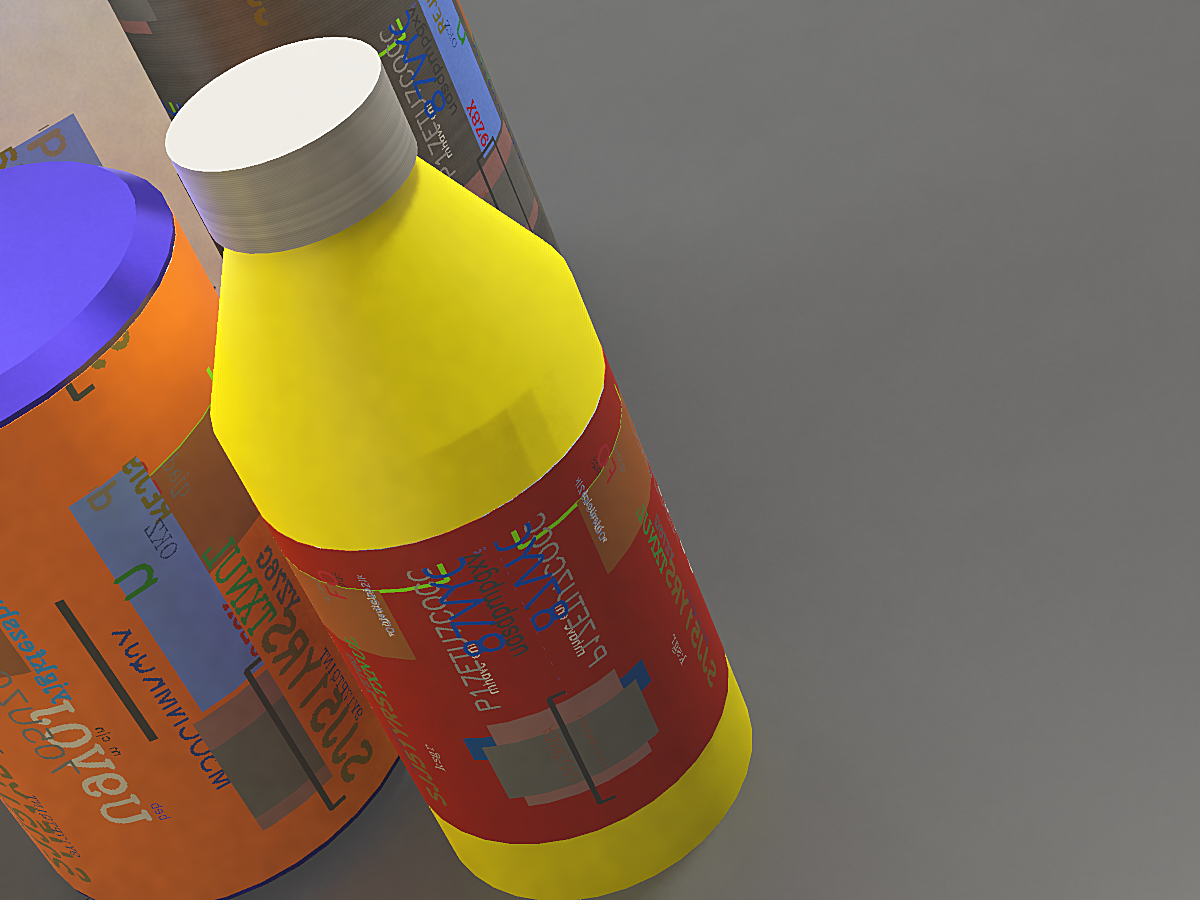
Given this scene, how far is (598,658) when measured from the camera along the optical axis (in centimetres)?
29.7

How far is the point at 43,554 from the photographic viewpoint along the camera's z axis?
295 millimetres

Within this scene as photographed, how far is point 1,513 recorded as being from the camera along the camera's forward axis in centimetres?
28.9

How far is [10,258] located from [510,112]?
0.764 ft

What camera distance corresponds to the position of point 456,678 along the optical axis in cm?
29.3

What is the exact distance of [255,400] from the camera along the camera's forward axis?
0.895 feet

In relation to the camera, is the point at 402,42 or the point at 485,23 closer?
the point at 402,42

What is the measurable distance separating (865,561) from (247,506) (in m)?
0.112

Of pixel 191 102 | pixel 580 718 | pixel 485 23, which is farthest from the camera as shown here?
pixel 485 23

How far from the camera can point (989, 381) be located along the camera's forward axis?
15.28 inches

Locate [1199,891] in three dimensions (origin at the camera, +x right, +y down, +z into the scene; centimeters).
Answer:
(8.6, 6.3, 29.2)

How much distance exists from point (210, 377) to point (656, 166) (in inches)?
7.73

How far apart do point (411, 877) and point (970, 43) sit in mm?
247

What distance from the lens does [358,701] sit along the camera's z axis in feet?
1.130

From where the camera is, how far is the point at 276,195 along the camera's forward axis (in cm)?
25.5

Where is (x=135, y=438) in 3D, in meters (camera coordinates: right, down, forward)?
(-0.067, -0.002, 0.296)

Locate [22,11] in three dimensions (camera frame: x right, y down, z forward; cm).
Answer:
(-10.0, -7.6, 35.6)

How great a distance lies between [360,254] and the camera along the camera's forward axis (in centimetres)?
26.3

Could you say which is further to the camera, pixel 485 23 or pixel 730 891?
pixel 485 23

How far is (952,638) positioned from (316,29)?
0.161 meters

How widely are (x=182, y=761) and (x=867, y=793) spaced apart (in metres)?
0.109

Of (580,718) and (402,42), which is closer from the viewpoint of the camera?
(580,718)

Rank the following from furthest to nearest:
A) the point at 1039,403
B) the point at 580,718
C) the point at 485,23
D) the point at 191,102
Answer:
the point at 485,23
the point at 1039,403
the point at 580,718
the point at 191,102
